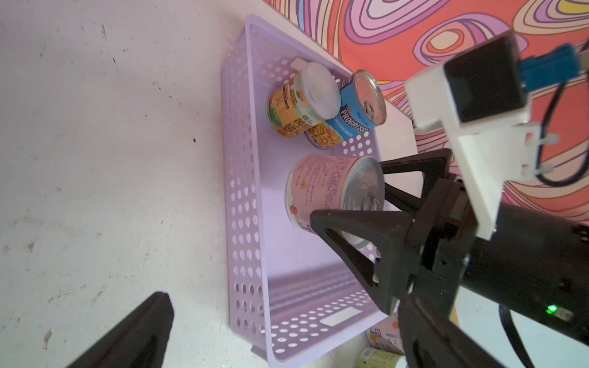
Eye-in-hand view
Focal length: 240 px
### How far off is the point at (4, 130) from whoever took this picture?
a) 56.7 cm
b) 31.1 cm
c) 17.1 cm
c) 17.1 cm

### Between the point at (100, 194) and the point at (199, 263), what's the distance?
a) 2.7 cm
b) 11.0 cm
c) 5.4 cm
b) 11.0 cm

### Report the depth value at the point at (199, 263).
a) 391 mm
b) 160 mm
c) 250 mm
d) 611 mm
c) 250 mm

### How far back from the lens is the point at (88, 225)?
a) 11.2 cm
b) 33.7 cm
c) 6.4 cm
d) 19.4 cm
d) 19.4 cm

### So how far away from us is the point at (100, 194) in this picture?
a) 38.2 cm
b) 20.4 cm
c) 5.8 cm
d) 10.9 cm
b) 20.4 cm

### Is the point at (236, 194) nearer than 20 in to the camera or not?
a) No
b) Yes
b) Yes

